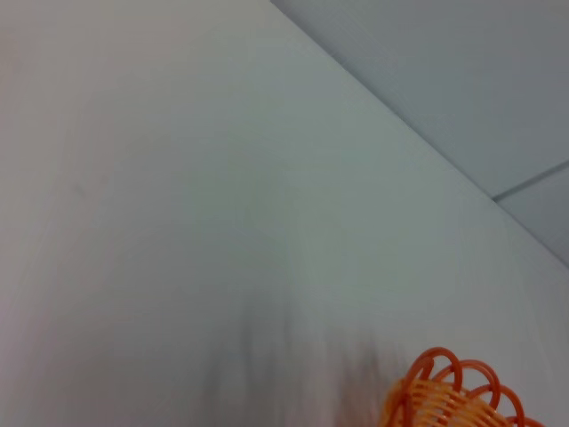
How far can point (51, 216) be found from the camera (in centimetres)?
22.2

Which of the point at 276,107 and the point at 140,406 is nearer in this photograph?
the point at 140,406

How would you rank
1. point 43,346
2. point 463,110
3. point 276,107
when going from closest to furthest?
point 43,346, point 276,107, point 463,110

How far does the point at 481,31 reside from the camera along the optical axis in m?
0.421

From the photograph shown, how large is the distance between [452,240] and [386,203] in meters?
0.094

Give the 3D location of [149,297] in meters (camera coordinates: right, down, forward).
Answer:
(-0.056, 0.035, 0.235)

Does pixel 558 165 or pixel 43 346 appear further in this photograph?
pixel 558 165

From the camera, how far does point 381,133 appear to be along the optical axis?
0.469 m

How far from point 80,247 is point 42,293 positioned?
0.084ft

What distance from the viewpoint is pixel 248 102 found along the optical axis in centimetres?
35.0

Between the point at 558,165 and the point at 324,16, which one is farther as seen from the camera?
the point at 558,165

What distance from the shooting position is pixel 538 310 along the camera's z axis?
0.548 meters

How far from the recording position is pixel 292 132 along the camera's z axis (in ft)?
1.210

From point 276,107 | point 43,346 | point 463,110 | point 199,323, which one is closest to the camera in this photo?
point 43,346

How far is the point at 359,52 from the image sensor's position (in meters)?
0.440

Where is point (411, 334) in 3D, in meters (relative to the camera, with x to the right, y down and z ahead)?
(0.086, 0.077, 0.352)

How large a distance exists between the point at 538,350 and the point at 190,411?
1.269 feet

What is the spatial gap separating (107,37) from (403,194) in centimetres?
25.8

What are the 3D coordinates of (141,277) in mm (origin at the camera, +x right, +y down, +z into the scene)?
(-60, 27, 237)

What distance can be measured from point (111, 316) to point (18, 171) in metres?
0.070

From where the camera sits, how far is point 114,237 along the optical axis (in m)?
0.238

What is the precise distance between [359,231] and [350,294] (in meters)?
0.056

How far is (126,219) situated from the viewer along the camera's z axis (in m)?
0.246
